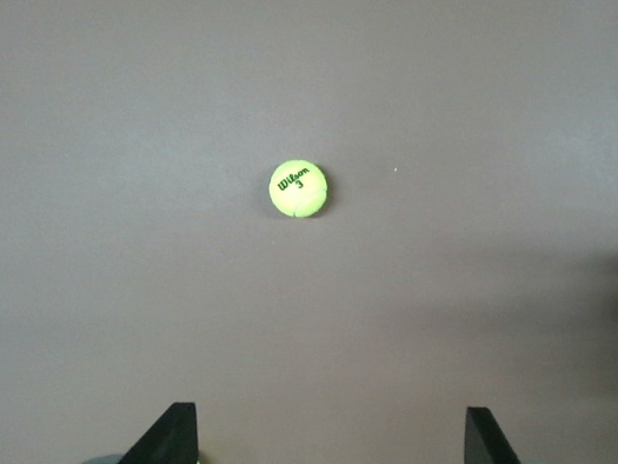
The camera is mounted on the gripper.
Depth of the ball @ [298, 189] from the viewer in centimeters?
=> 52.6 centimeters
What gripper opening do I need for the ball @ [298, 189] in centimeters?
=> 6.8 centimeters
